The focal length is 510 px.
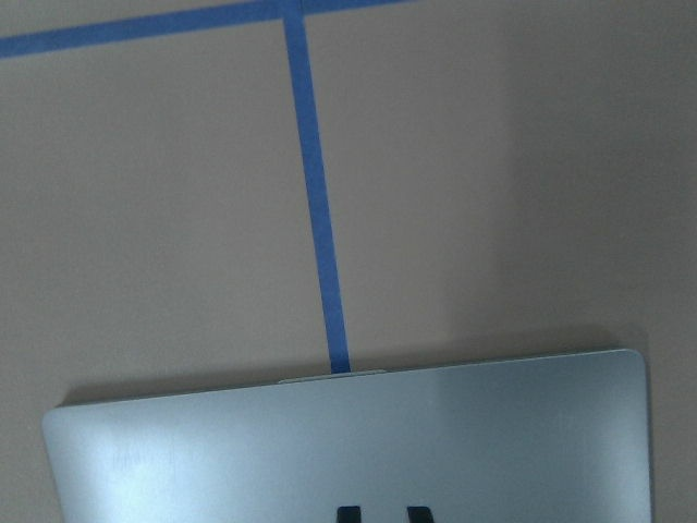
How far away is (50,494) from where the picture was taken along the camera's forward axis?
27.6 centimetres

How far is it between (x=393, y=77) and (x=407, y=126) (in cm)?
2.4

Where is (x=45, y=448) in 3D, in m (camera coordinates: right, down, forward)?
(-0.164, 0.100, 0.272)

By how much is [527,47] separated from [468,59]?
2.7 centimetres

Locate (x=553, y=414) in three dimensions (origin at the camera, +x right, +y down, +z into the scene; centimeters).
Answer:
(10.1, 7.4, 24.9)

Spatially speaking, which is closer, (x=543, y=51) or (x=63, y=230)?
(x=543, y=51)

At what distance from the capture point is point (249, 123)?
0.802 feet

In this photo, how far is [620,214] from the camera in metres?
0.24

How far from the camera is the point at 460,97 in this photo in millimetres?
239

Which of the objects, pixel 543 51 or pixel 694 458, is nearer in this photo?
pixel 543 51

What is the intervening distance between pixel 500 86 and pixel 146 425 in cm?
24.3

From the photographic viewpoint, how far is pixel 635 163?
240mm

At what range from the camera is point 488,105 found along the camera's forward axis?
239 millimetres

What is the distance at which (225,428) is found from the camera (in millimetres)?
257

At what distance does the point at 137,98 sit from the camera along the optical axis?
0.24 meters

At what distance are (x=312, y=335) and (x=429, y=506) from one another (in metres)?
0.11

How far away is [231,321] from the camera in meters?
0.26

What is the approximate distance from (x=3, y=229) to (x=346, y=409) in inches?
7.74

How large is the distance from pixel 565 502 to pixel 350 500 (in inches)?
4.27

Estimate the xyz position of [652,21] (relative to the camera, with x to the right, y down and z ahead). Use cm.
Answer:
(14.0, -11.2, 23.1)
